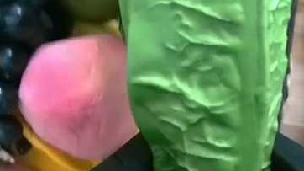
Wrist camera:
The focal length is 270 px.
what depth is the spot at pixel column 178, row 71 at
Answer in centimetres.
approximately 6.4 centimetres
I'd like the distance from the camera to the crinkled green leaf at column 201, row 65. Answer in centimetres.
approximately 6.3 centimetres
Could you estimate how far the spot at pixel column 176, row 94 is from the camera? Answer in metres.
approximately 0.065 metres
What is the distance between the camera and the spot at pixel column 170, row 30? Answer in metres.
approximately 0.063 metres
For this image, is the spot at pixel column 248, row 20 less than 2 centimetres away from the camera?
no
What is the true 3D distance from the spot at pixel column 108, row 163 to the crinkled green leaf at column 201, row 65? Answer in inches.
approximately 1.3 inches
